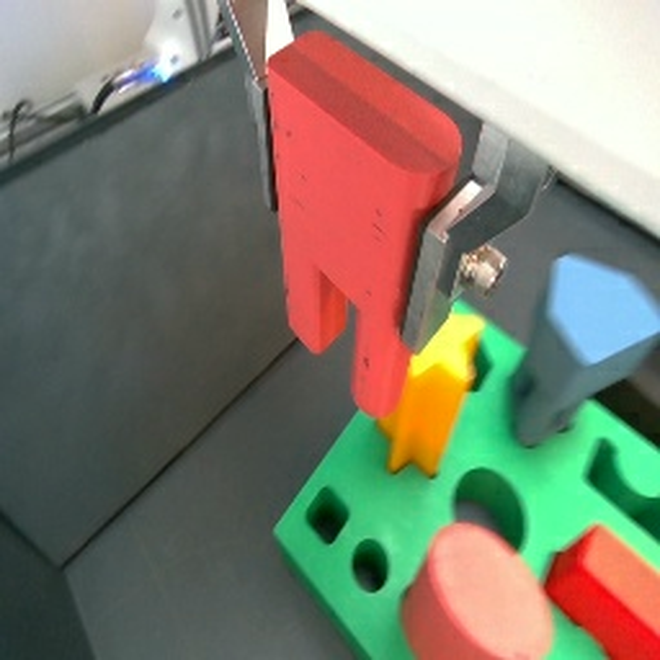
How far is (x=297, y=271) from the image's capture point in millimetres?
181

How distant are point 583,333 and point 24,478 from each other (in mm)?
399

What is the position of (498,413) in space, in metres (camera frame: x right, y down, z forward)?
(0.144, 0.049, 0.327)

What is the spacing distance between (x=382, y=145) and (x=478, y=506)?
290 mm

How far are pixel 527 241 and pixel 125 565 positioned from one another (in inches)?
19.58

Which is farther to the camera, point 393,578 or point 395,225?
point 393,578

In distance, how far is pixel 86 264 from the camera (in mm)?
323

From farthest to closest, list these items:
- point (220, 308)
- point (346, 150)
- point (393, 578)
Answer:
point (220, 308)
point (393, 578)
point (346, 150)

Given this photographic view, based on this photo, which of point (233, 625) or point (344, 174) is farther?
point (233, 625)

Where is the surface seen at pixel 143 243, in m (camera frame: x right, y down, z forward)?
(-0.153, -0.057, 0.343)

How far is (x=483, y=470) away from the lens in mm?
309

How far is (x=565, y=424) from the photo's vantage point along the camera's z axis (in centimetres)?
31.1

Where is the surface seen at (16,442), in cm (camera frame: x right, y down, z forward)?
(-23.1, 6.2, 30.3)

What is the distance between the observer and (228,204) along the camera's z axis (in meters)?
0.378

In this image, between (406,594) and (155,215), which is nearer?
(406,594)

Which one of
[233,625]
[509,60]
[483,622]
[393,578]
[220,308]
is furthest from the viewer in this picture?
[220,308]

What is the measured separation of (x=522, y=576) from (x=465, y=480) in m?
0.142

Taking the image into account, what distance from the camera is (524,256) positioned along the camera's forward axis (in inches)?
18.81

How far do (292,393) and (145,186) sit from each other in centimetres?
19.2

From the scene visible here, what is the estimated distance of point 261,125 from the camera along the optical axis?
0.153 m

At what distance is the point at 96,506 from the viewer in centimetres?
33.3

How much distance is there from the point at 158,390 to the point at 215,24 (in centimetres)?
36.6

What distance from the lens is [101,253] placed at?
1.075 ft
